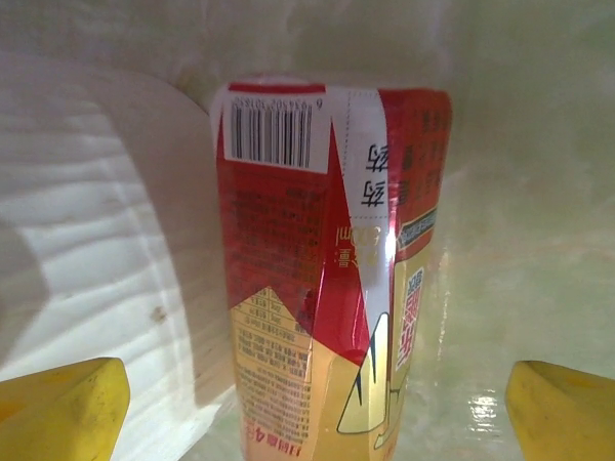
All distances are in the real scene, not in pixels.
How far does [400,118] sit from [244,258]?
6.0 centimetres

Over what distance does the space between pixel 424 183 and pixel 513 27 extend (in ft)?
0.197

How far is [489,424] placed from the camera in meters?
0.159

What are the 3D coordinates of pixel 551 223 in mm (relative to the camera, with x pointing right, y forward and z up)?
(81, 131, 2)

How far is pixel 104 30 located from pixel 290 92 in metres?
0.200

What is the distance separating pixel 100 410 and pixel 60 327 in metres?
0.037

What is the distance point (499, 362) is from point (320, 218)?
10.0cm

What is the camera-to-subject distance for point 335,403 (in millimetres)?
122

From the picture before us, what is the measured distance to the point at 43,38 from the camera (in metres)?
0.276

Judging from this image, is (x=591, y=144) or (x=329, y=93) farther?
(x=591, y=144)

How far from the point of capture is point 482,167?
13.9 cm

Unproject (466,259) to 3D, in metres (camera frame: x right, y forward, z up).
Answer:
(0.060, 0.150, -0.011)

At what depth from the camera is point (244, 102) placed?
106mm

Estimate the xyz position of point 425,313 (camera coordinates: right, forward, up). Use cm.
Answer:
(4.8, 16.4, -3.4)

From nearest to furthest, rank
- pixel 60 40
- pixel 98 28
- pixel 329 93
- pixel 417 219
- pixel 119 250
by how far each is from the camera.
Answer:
pixel 329 93 < pixel 417 219 < pixel 119 250 < pixel 98 28 < pixel 60 40

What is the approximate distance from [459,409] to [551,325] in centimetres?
5.4

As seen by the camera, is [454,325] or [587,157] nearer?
[587,157]

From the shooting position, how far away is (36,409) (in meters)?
0.068

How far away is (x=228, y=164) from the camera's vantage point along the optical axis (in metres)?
0.114

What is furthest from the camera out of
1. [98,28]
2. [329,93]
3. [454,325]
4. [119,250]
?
[98,28]

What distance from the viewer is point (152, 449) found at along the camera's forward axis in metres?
0.133

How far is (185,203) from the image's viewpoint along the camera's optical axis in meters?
0.163
